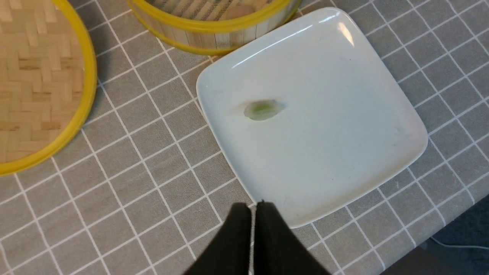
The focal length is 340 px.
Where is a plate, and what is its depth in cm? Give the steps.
Location: (311, 157)
Endpoints: (264, 35), (357, 198)
Size in pixels = √((357 - 264)² + (198 - 35)²) = 188 px
Physical size ≈ 23.8 cm
Depth = focal length × physical size / size in pixels = 340 × 23.8 / 188 = 43.0 cm
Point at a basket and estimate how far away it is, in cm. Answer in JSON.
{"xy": [199, 31], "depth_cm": 40.8}
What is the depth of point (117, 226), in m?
0.417
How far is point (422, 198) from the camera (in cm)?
43.4
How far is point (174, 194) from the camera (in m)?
0.426
